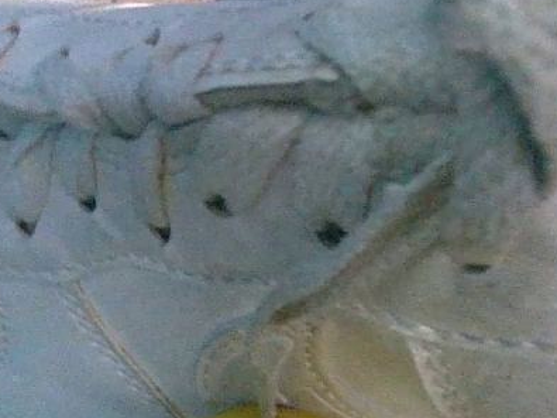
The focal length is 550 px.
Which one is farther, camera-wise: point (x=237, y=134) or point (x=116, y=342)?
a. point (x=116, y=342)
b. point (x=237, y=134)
a. point (x=116, y=342)
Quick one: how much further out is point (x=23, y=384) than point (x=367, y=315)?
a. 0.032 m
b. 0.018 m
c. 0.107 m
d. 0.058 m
a. 0.032 m
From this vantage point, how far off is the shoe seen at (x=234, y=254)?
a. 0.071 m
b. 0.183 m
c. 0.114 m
a. 0.071 m
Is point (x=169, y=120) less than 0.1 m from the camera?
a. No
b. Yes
b. Yes
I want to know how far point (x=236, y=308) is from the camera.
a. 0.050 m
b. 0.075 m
b. 0.075 m
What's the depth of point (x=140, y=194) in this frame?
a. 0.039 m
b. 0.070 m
b. 0.070 m
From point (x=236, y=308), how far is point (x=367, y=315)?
0.019 m
